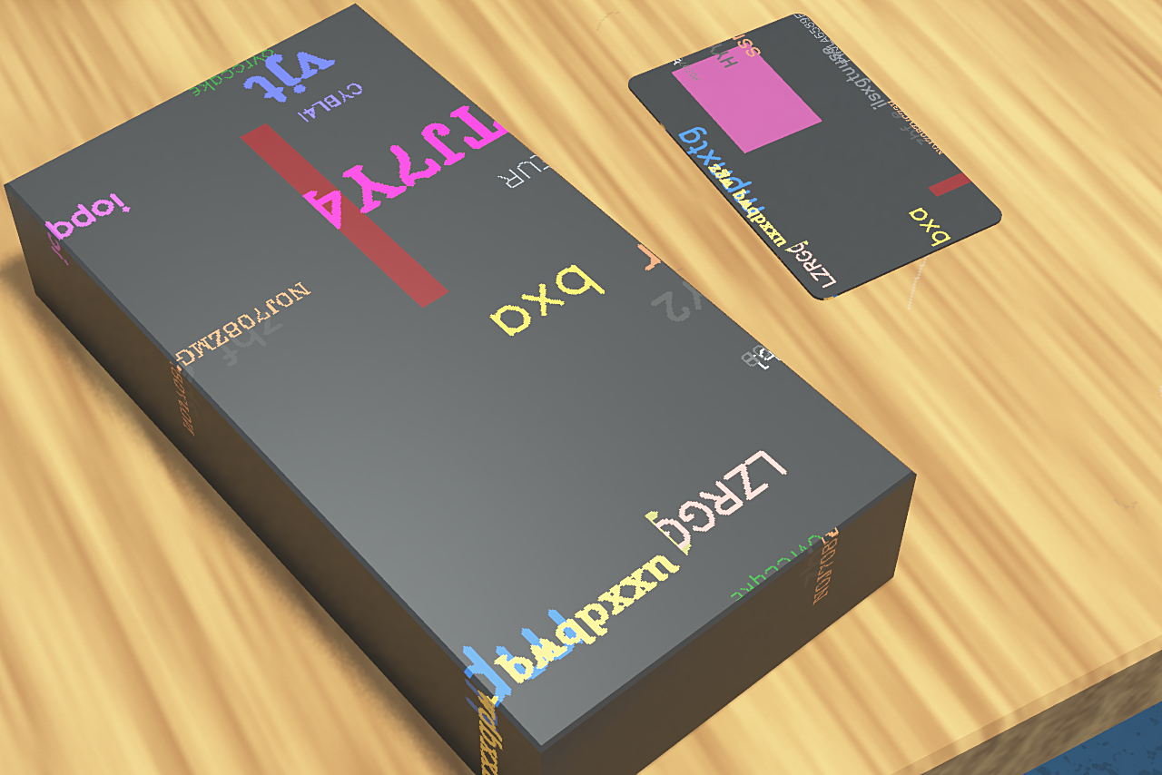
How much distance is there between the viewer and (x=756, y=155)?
0.492m

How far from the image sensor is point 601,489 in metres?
0.384

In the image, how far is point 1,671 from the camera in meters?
0.399

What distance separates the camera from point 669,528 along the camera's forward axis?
378mm

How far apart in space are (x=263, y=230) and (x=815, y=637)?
142 millimetres

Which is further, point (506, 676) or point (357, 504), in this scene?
point (357, 504)

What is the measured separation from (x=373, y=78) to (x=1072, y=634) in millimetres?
194

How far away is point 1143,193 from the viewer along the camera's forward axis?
0.486m

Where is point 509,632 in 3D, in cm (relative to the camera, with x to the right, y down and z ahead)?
(-1.3, 4.4, 36.3)

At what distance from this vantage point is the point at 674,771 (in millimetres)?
386

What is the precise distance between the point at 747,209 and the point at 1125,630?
136mm

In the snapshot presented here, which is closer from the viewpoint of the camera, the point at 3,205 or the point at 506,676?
the point at 506,676

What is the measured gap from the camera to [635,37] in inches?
20.50

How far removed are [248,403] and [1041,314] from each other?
0.183 metres

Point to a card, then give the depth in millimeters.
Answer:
[813, 155], 492 millimeters

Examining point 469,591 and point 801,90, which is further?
point 801,90

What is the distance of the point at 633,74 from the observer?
1.678 feet

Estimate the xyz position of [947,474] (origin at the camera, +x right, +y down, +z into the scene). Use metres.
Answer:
(0.078, 0.018, 0.432)
